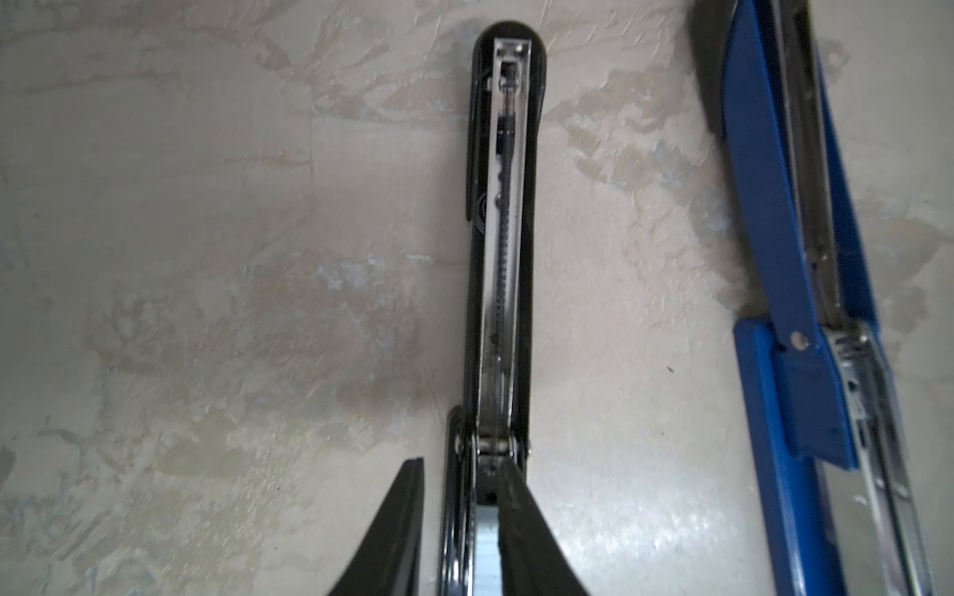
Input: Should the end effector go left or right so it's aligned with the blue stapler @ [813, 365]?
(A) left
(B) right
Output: (B) right
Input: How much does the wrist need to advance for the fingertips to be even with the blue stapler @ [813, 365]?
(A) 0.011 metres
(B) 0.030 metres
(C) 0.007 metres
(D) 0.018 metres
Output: (B) 0.030 metres
